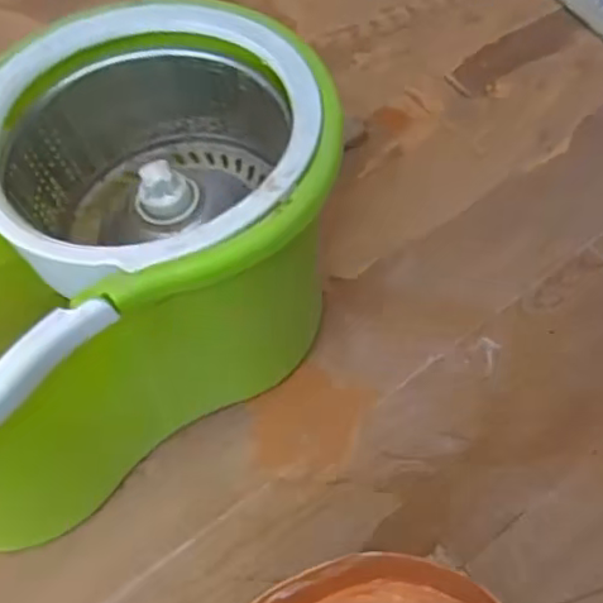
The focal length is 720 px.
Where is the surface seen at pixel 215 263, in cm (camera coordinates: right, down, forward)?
(-4.9, -2.1, 43.9)

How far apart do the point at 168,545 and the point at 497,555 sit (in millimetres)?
259

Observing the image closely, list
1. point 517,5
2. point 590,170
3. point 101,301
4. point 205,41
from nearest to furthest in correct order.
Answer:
point 101,301, point 205,41, point 590,170, point 517,5

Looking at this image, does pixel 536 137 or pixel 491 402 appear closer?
pixel 491 402

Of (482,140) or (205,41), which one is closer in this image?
(205,41)

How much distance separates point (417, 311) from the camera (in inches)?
26.24

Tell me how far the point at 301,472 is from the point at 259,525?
2.11 inches

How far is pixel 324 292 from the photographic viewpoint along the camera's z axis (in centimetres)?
67.9

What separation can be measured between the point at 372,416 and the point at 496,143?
345mm

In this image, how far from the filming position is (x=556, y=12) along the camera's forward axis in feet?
2.855

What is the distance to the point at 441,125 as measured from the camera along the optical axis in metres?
0.788

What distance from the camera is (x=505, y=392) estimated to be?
60.8 cm

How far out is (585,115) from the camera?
777 millimetres

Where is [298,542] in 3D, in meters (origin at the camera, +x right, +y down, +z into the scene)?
(-0.002, 0.190, 0.557)

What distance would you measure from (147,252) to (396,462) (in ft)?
0.907

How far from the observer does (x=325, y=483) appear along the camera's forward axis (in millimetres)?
581

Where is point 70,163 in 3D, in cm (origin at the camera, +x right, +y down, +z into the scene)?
(-17.8, -10.5, 60.1)

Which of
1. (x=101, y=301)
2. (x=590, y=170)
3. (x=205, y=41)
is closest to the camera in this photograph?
(x=101, y=301)

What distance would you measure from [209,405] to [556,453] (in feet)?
0.975

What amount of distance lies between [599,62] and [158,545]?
695 mm

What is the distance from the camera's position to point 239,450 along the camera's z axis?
62.0 cm

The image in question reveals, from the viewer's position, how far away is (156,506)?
588mm

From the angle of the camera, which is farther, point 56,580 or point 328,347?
point 328,347
